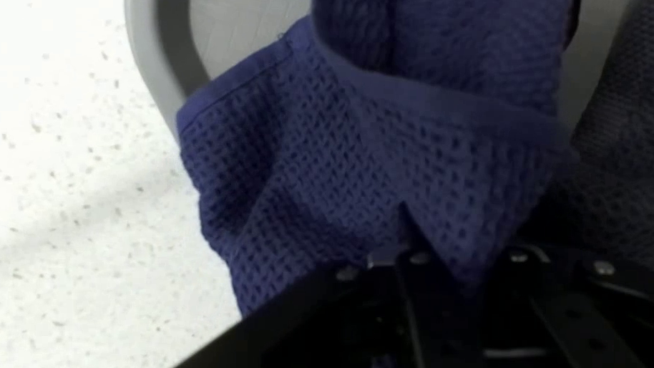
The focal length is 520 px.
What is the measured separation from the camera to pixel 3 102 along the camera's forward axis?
21.0cm

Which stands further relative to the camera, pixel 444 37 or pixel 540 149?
pixel 444 37

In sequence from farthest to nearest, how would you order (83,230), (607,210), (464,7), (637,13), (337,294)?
(83,230)
(637,13)
(607,210)
(464,7)
(337,294)

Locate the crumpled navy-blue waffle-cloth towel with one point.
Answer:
(340, 163)

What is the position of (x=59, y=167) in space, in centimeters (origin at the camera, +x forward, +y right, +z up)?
(22.0, -11.1, 0.7)

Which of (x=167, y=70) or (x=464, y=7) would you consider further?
(x=167, y=70)

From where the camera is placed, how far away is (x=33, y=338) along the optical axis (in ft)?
0.800

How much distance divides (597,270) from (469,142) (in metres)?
0.041

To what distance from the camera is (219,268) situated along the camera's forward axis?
24.1 centimetres

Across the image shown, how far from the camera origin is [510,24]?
14.2 centimetres

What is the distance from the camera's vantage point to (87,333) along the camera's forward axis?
9.67 inches

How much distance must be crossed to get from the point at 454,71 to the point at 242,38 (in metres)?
0.094

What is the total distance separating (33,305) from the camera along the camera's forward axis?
23.9 centimetres

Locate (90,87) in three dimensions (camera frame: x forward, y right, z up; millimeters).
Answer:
(211, -94, 38)

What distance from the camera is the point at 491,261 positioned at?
120 millimetres

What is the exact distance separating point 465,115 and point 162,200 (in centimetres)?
15.2

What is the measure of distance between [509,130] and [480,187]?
0.048ft

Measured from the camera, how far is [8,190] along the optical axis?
0.726 feet
